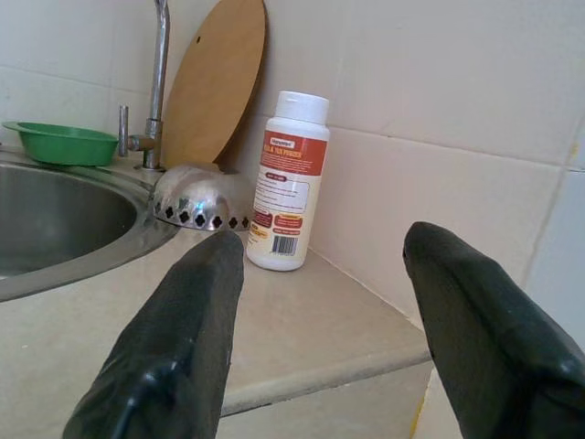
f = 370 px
(1) Please report the distance between the lens and the point at (515, 23).
(a) 215 mm
(b) 317 mm
Solution: (a) 215 mm
(2) Camera-to-orange label at (284, 183) range?
(a) 280 mm
(b) 113 mm
(c) 178 mm
Solution: (a) 280 mm
(3) Depth of the point at (370, 187) from the viewer?
(a) 203 mm
(b) 301 mm
Solution: (b) 301 mm
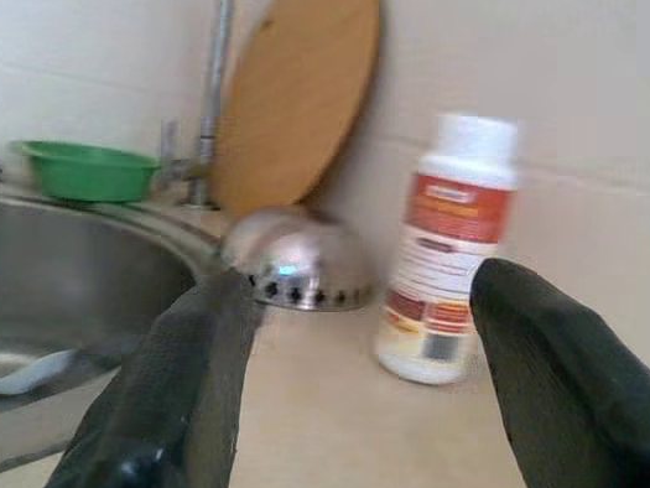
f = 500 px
(4) Please report the distance between the lens and the point at (46, 148).
(a) 544 mm
(b) 287 mm
Solution: (a) 544 mm
(5) Camera-to-point at (374, 353) range?
(a) 289 mm
(b) 65 mm
(c) 609 mm
(d) 137 mm
Solution: (a) 289 mm
(6) Depth of the bottle at (450, 249) from the viewer?
(a) 238 mm
(b) 122 mm
Solution: (a) 238 mm
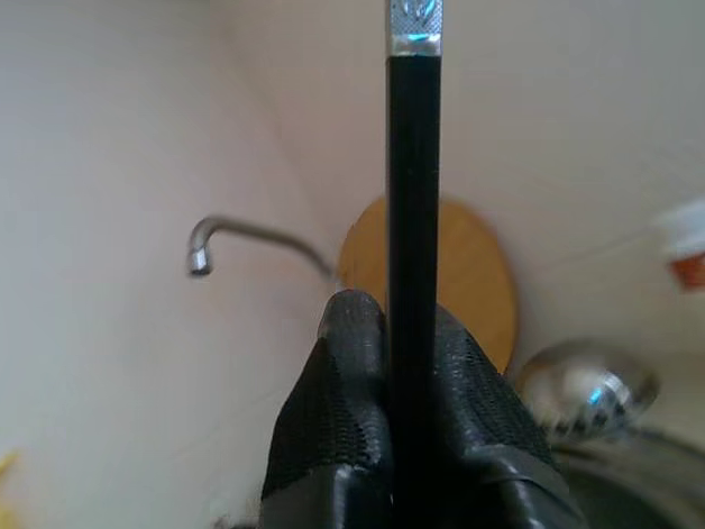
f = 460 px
(7) Please report the distance between the lens and the thin black rod at (412, 220).
(a) 61 mm
(b) 105 mm
Solution: (a) 61 mm
(8) Camera-to-point at (607, 364) range?
(a) 263 mm
(b) 382 mm
(c) 181 mm
Solution: (b) 382 mm
(9) Depth of the point at (474, 345) from the viewer?
(a) 128 mm
(b) 74 mm
(c) 42 mm
(d) 24 mm
Solution: (b) 74 mm
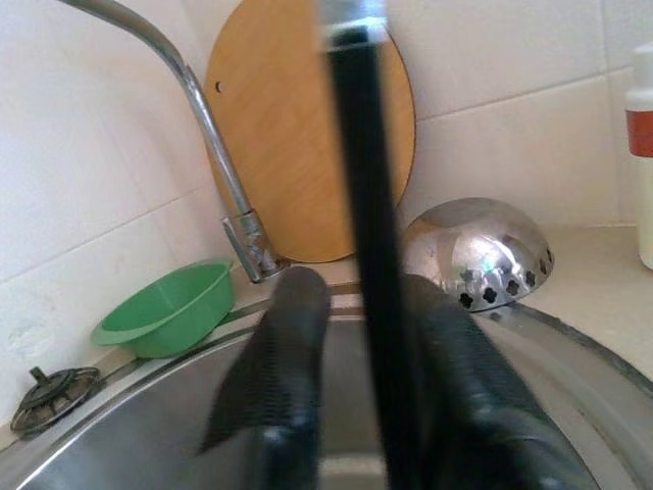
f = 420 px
(10) Please report the distance between the lens and the point at (626, 219).
(a) 317 mm
(b) 559 mm
Solution: (a) 317 mm
(11) Camera-to-tap at (219, 152) range?
(a) 436 mm
(b) 851 mm
Solution: (a) 436 mm
(12) Depth of the point at (542, 116) from the viewer?
(a) 321 mm
(b) 668 mm
Solution: (a) 321 mm
